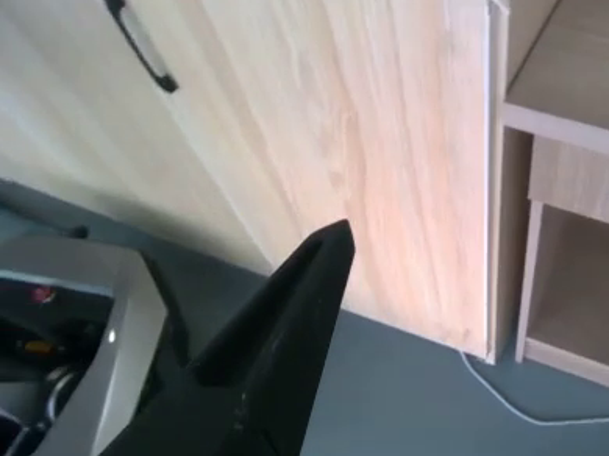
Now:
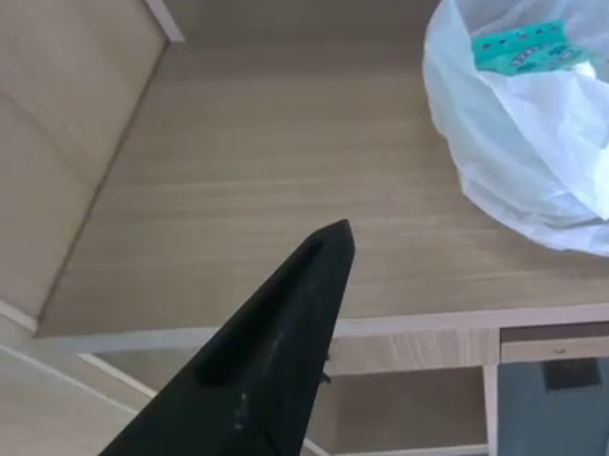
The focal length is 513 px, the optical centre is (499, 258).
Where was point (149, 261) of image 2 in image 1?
[585, 80]
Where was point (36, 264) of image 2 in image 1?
[520, 53]
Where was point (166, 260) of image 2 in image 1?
[598, 84]
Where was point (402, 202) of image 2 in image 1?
out of view
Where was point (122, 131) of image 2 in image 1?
out of view
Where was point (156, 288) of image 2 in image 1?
[592, 99]
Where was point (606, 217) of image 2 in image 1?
out of view
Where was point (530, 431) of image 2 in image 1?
out of view
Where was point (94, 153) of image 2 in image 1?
out of view
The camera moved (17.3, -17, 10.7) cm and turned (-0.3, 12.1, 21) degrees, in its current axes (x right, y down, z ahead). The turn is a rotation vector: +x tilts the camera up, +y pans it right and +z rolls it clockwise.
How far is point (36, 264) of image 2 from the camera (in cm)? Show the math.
In image 1: (520, 53)
Lens distortion: too large to triangulate
Estimated depth ~ 34.5 cm
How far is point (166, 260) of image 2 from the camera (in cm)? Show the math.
In image 1: (598, 84)
Lens distortion: small
Without the rotation = (598, 84) rotated by (0.3, -12.1, -21) degrees = (422, 78)
Disparity in x = 422 - 166 = 256 px
Pixels from centre = 422 - 499 = -77 px
Depth = (focal length * move right - pixels from centre * move ahead) / disparity = (513 * 17.3 - (-77) * 10.7) / 256 = (8874.9 - (-823.9)) / 256 = 9698.8 / 256 = 37.9 cm
